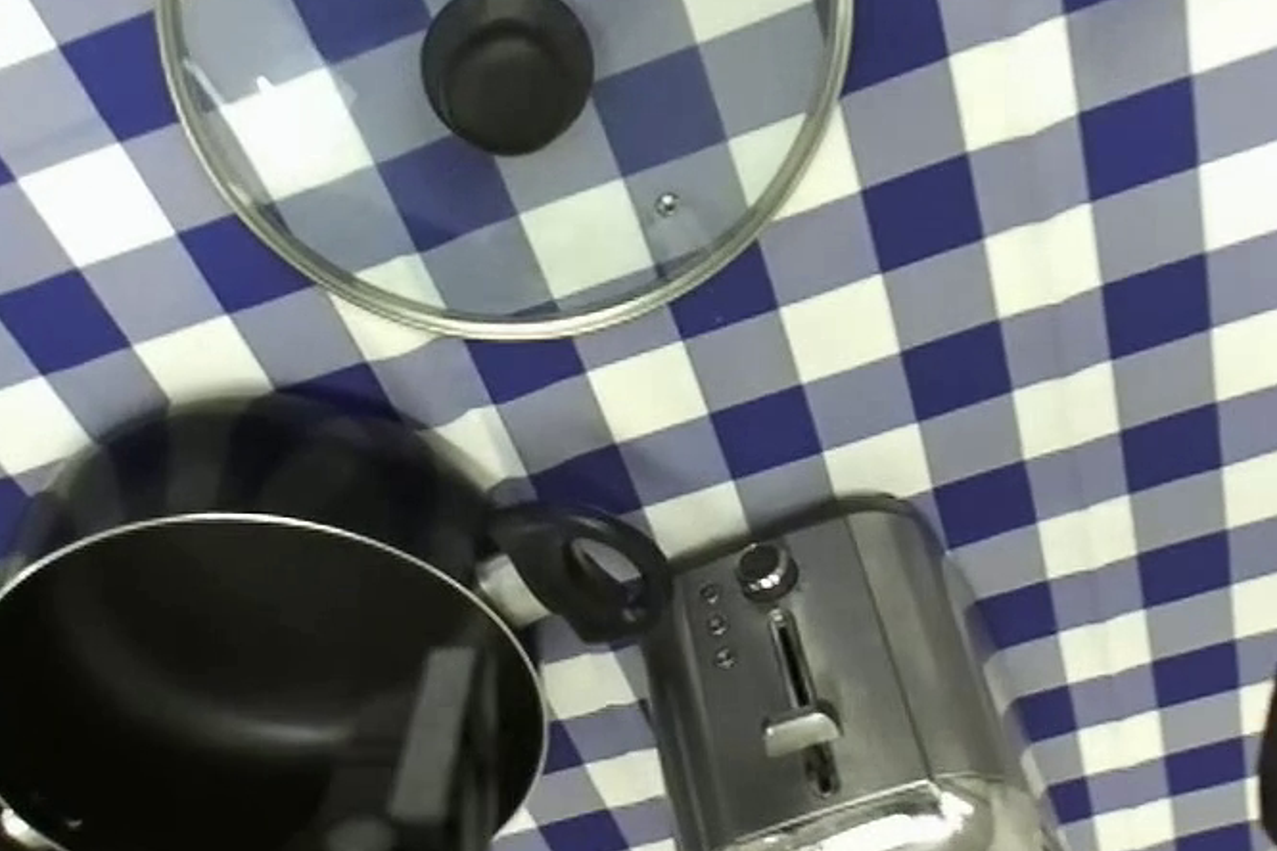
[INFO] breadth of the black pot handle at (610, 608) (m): 0.07
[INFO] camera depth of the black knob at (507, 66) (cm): 46
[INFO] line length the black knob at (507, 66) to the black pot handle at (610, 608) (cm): 21
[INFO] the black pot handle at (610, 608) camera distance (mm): 554
